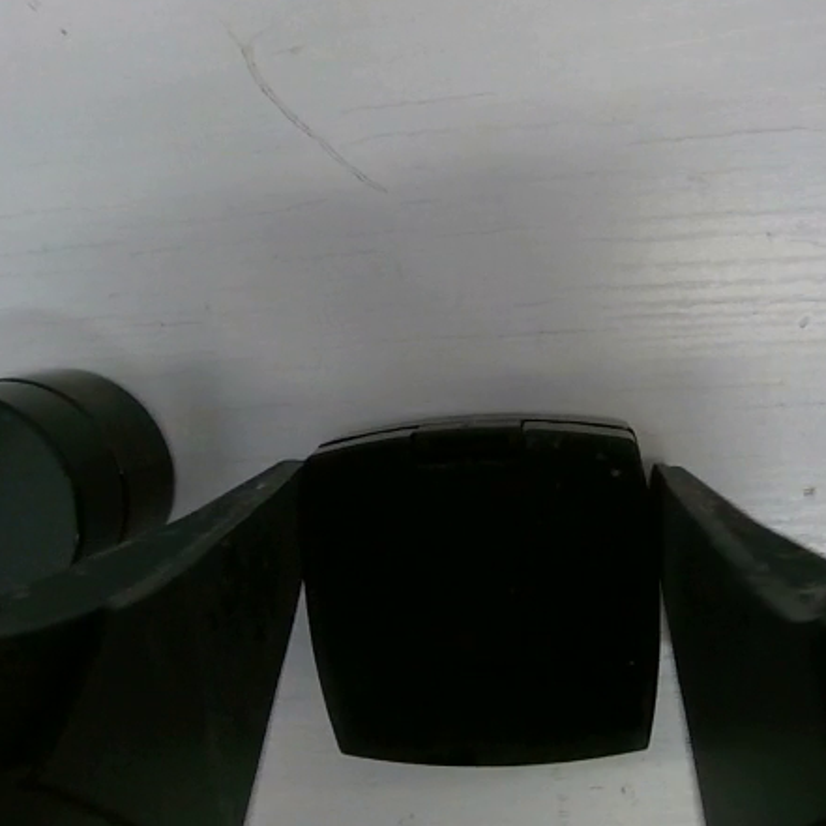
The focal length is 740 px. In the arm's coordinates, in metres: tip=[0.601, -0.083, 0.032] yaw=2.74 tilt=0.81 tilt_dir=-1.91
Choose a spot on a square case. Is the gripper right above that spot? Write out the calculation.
Square case: at (478, 589)
Spot straight below the gripper: (480, 481)
Error right in the image ≈ 0.002 m
Error up in the image ≈ -0.017 m
Image right, in the arm's axes = (cos(yaw), sin(yaw)) = (cos(2.74), sin(2.74)) = (-0.920, 0.391)
Image up, in the arm's axes = (-sin(yaw), cos(yaw)) = (-0.391, -0.920)
Move = error right × image right + error up × image up = 0.002 × (-0.920, 0.391) + (-0.017) × (-0.391, -0.920) = (0.005, 0.016) m
Target = tip + move = (0.601, -0.083) + (0.005, 0.016) = (0.606, -0.067) m
Distance to move = √(0.005² + 0.016²) = 0.017 m
Lined up (within 0.02 m)? 0.017 < 0.02, so yes
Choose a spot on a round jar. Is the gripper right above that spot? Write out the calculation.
Round jar: at (34, 486)
Spot straight below the gripper: (480, 481)
Error right in the image ≈ -0.075 m
Error up in the image ≈ 0.003 m
Image right, in the arm's axes = (cos(yaw), sin(yaw)) = (cos(2.74), sin(2.74)) = (-0.920, 0.391)
Image up, in the arm's axes = (-sin(yaw), cos(yaw)) = (-0.391, -0.920)
Move = error right × image right + error up × image up = -0.075 × (-0.920, 0.391) + 0.003 × (-0.391, -0.920) = (0.068, -0.032) m
Target = tip + move = (0.601, -0.083) + (0.068, -0.032) = (0.669, -0.115) m
Distance to move = √(0.068² + (-0.032)²) = 0.075 m
Lined up (within 0.02 m)? 0.075 ≥ 0.02, so no
